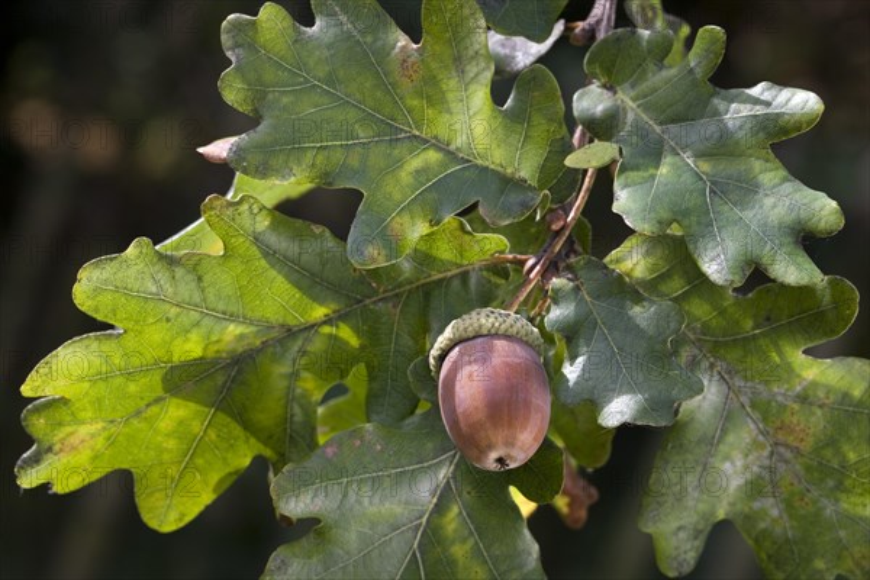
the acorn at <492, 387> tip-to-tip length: 0.028 metres
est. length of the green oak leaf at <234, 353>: 0.102 metres
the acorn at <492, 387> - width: 0.019 metres
